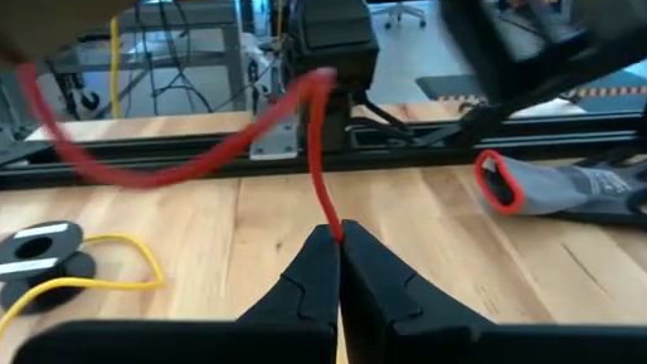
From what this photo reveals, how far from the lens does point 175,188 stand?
0.415m

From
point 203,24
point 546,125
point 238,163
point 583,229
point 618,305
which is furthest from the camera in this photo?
point 203,24

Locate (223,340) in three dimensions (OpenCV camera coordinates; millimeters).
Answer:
(-8, 13, 34)

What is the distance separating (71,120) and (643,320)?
2.721 meters

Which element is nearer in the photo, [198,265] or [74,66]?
[198,265]

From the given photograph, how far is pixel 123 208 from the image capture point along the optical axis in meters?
0.385

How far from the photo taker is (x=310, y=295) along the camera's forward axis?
66 millimetres

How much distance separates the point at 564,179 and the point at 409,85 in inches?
92.30

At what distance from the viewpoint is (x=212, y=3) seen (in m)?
1.724

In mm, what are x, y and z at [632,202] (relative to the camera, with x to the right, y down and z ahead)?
(264, 17, 362)

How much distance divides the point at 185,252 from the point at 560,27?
306 millimetres

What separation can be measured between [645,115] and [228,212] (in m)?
0.445

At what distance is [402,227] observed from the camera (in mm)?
356

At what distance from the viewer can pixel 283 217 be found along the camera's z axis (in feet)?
1.215

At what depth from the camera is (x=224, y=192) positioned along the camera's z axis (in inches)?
15.98

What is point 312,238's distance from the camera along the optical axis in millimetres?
93

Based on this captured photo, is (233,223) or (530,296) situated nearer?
(530,296)

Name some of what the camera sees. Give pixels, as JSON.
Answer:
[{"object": "reddish-orange cord", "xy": [326, 199]}]
